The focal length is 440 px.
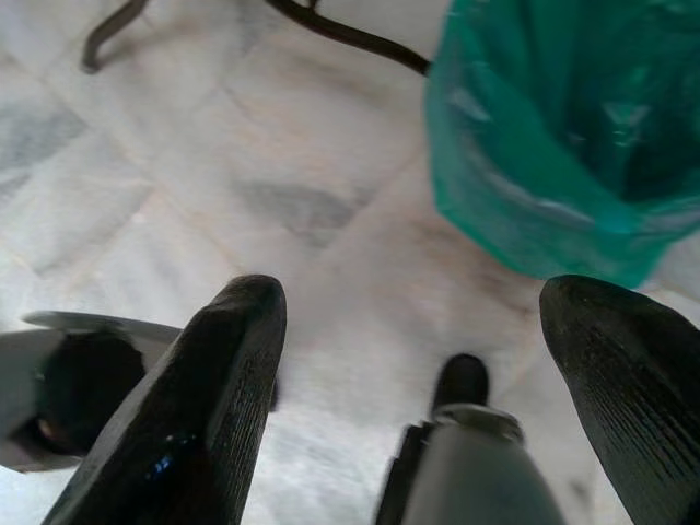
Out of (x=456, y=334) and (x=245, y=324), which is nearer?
(x=245, y=324)

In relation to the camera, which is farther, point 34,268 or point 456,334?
point 34,268

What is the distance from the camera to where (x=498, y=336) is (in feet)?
1.980

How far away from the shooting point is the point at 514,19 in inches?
15.26

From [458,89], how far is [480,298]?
322mm

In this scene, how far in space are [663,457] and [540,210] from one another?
1.059ft

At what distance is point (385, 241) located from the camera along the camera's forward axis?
64.6 centimetres

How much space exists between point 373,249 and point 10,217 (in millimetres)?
641

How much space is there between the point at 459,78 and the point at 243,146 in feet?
1.391

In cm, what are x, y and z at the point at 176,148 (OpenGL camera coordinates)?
(-28.9, 18.5, -73.1)

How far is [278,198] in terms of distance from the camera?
2.234 ft

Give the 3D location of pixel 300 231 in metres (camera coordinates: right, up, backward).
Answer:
(-0.076, 0.043, -0.668)

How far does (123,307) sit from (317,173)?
0.374m

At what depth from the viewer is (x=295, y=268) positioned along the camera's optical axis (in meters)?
0.661

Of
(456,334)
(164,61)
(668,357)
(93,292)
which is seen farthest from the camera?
(164,61)

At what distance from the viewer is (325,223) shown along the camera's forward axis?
664 millimetres

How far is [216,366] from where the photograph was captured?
62mm

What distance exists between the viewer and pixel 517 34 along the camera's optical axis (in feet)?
1.292

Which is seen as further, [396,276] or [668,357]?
[396,276]

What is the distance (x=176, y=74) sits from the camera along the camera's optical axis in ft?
2.527

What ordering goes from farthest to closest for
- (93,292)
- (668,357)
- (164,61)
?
(164,61) → (93,292) → (668,357)

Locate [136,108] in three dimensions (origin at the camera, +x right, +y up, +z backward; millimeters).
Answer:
(-375, 264, -769)

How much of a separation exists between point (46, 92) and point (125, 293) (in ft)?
1.406
